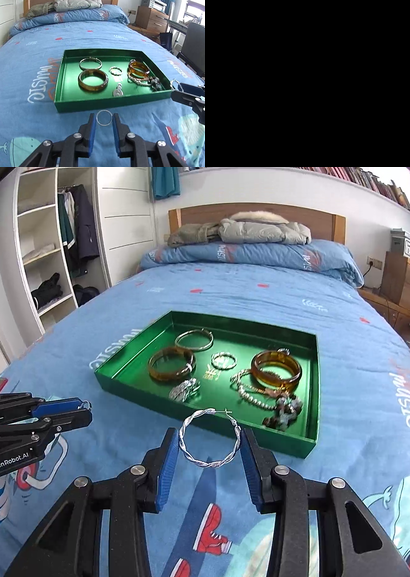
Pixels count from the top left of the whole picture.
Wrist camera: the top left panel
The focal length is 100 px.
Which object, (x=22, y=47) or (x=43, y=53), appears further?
(x=22, y=47)

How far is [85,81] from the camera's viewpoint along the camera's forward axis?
0.845 feet

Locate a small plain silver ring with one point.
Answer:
(104, 124)

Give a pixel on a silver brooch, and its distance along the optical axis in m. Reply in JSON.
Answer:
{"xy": [117, 91], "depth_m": 0.224}

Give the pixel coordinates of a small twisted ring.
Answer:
(115, 70)

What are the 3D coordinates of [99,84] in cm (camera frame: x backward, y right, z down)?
(-25.7, -0.8, 0.2)

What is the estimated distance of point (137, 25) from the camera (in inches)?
64.43

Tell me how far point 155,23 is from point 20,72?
1.97 meters

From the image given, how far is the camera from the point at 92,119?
10.5 centimetres

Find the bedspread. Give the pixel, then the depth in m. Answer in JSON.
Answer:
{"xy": [23, 110], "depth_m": 0.176}

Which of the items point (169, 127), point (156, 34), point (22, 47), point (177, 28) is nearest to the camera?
point (169, 127)

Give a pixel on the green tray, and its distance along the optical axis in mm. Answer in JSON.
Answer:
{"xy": [89, 102], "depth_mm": 183}

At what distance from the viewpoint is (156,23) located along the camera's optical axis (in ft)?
4.62

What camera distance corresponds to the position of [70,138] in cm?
7.0

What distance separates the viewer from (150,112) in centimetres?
20.8

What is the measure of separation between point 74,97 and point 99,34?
523mm

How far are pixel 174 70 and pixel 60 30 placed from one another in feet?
2.63

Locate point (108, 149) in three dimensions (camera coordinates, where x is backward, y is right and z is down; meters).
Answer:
(-0.150, 0.009, 0.113)

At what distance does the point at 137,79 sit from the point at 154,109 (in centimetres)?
10.4

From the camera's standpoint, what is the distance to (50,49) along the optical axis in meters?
0.40

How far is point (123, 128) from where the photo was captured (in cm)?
8.6

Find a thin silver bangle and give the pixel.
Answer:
(90,63)

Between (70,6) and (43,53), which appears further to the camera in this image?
(70,6)
